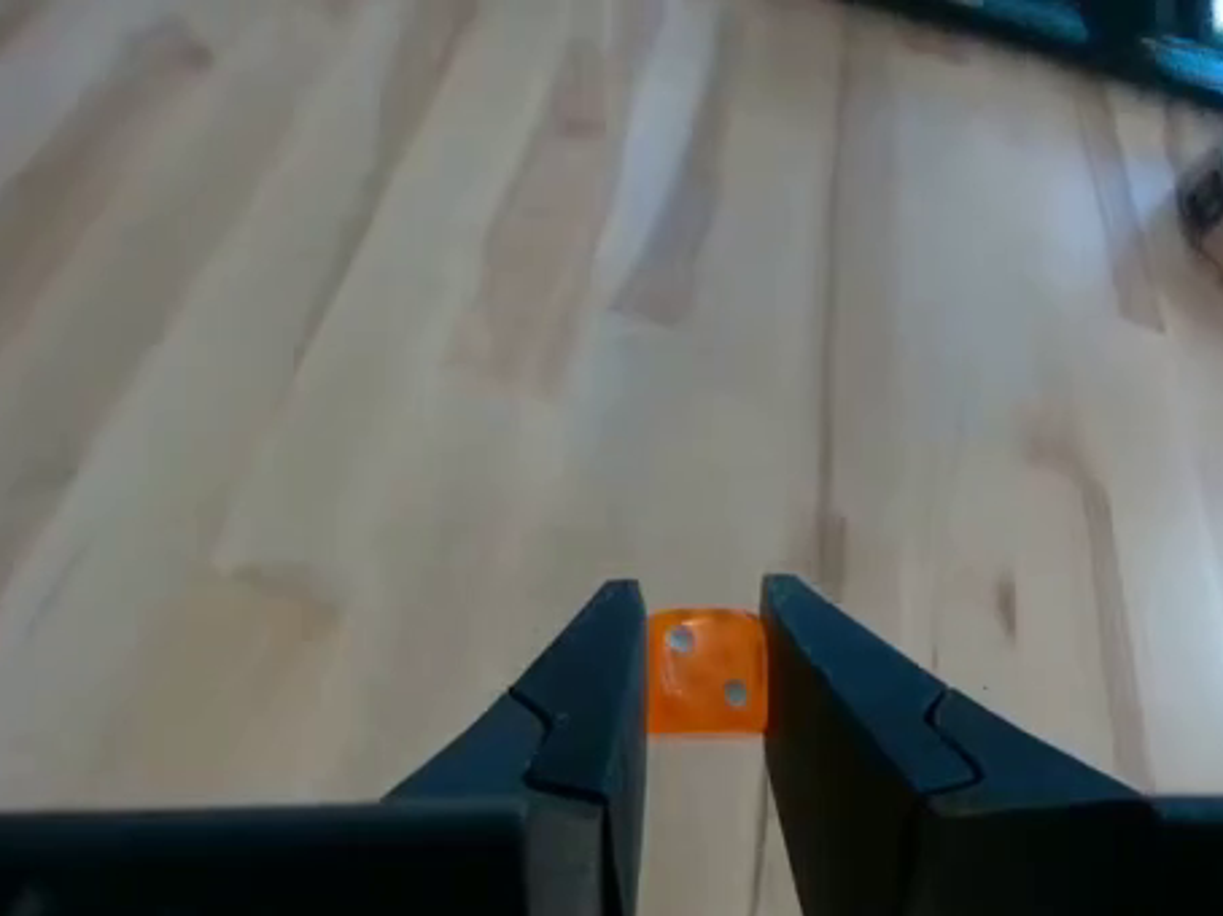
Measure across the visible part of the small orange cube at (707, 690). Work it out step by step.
Physical span ≈ 1.4 cm
Opposite edges: (707, 610), (707, 736)
Span in pixels = 736 − 610 = 126 px
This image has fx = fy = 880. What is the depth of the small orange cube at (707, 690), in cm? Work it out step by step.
Depth = focal length × physical span / span in pixels = 880 × 1.4 / 126 = 9.8 cm
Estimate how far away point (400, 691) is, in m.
0.250
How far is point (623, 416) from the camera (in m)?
0.316
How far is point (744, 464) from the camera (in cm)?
31.7
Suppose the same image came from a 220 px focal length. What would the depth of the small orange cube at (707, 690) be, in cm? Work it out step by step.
Depth = focal length × physical span / span in pixels = 220 × 1.4 / 126 = 2.4 cm
